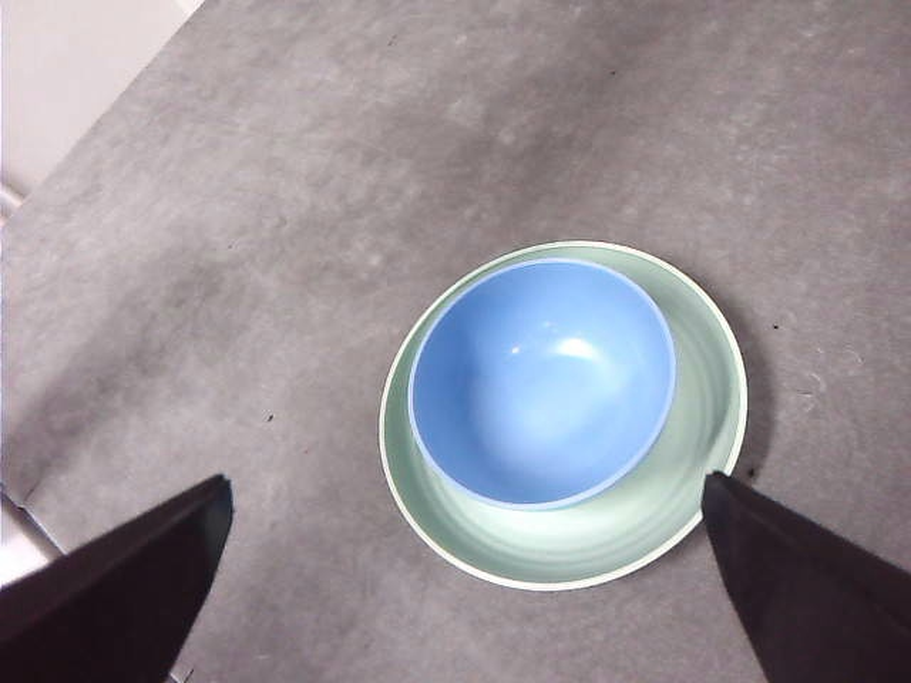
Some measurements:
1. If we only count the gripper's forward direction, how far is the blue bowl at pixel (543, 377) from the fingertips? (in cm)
24
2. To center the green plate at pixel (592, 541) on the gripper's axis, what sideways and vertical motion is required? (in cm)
right: 6, then down: 14
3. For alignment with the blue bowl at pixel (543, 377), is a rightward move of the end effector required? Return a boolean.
True
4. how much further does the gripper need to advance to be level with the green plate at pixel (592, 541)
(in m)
0.16
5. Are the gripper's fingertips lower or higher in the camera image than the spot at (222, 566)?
Higher
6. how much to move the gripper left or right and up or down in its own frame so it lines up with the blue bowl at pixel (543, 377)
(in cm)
right: 4, then down: 9
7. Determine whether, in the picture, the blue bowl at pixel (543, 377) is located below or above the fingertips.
Above
